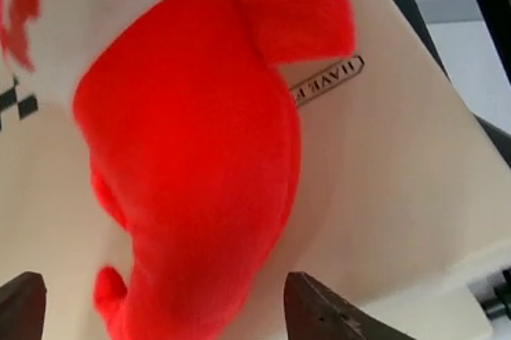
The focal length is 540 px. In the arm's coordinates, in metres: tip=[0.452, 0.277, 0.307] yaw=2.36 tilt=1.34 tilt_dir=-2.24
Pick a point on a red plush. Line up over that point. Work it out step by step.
Red plush: pixel (145, 15)
Spot straight below the gripper: (181, 293)
Offset right in the picture ≈ 0.009 m, ignoring height (the point only appears left of the landing spot because of the viewpoint)
Offset up in the picture ≈ 0.066 m
Picture right, in the arm's axes = (cos(yaw), sin(yaw)) = (cos(2.36), sin(2.36)) = (-0.710, 0.704)
Picture up, in the arm's axes = (-sin(yaw), cos(yaw)) = (-0.704, -0.710)
Move = offset right × picture right + offset up × picture up = 0.009 × (-0.710, 0.704) + 0.066 × (-0.704, -0.710) = (-0.053, -0.041) m
Goal = tip + move = (0.452, 0.277) + (-0.053, -0.041) = (0.399, 0.236) m
Length of the move = √((-0.053)² + (-0.041)²) = 0.067 m
Lined up before moving (within 0.02 m)? 0.067 ≥ 0.02, so no
